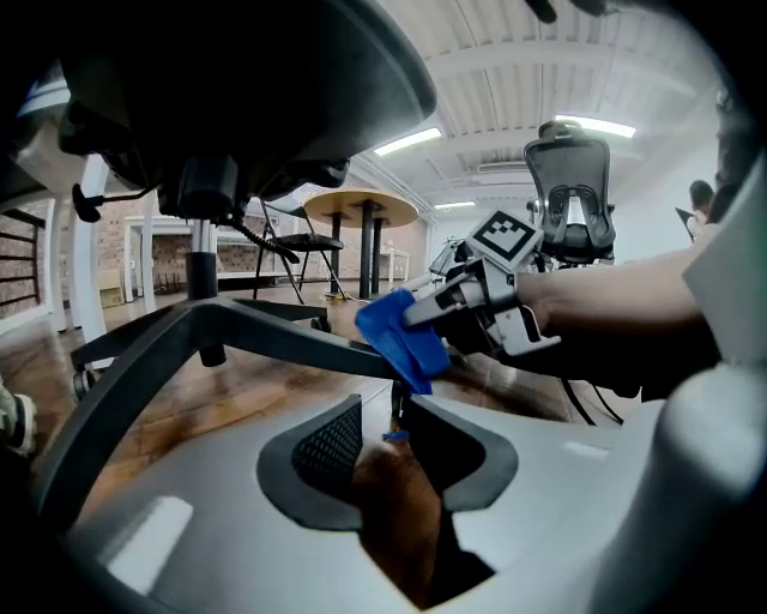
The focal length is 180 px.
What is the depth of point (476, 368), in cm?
39.5
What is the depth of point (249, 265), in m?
2.186
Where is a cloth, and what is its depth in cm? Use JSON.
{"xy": [402, 338], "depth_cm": 22.4}
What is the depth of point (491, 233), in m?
0.172
